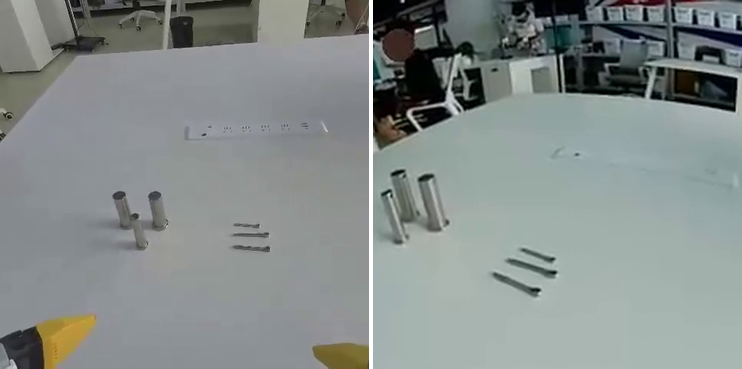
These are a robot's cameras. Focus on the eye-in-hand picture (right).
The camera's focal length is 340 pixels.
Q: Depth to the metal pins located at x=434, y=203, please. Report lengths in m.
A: 0.354
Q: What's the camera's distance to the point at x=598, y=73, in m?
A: 5.190
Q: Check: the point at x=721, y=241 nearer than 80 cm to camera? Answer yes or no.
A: yes
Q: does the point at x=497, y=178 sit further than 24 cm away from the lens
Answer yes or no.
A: yes
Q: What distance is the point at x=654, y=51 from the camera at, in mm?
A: 4749
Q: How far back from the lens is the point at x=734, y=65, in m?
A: 4.214
